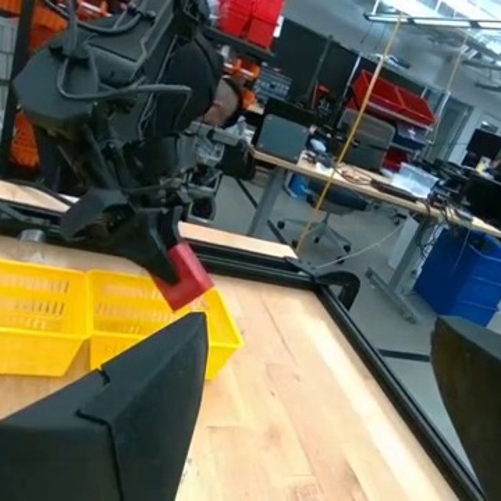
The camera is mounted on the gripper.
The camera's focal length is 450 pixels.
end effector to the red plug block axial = 30.8 cm
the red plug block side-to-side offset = 8.8 cm to the left
